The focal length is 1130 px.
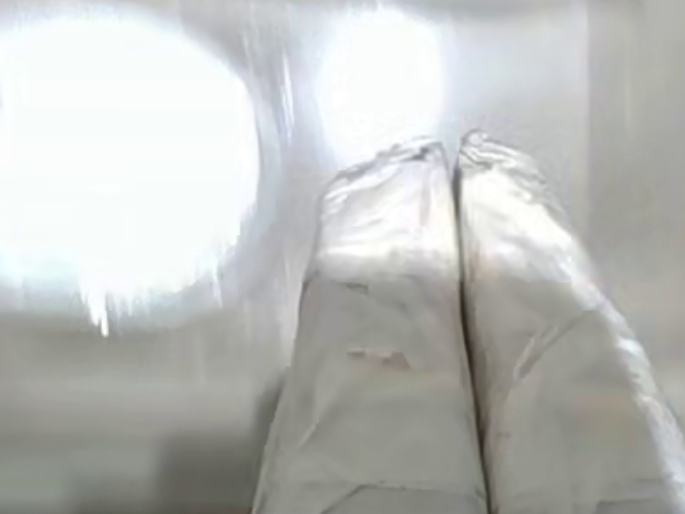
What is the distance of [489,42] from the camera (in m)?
0.45

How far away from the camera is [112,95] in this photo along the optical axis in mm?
423

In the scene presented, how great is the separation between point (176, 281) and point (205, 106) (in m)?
0.07

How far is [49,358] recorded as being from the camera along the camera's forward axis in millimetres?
421

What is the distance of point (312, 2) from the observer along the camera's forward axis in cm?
45.0

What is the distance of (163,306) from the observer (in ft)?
1.40

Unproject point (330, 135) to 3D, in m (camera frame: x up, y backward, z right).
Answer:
(0.048, -0.450, -0.004)

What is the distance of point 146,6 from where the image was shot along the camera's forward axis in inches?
17.82

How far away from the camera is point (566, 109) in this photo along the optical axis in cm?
45.3

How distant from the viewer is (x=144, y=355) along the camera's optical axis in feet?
1.40

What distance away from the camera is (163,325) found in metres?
0.43

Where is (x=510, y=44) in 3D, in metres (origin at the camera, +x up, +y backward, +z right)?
(0.086, -0.452, 0.068)

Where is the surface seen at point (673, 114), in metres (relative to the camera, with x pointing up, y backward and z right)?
(0.057, -0.453, 0.135)
